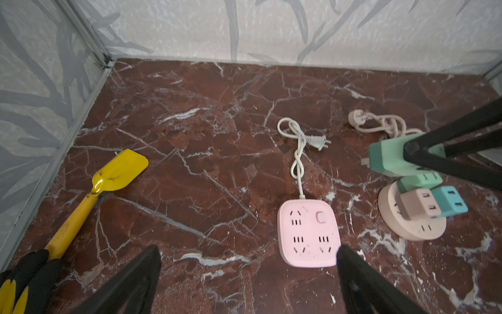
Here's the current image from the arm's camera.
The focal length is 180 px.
With the camera looking straight north, which compass direction, east or west, leads from the plug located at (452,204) toward the pink socket block located at (307,227)? -> West.
If you nudge a selection box from the plug to the pink socket block located at (307,227) on this image using arrow keys, do you press left or right? -> Left.
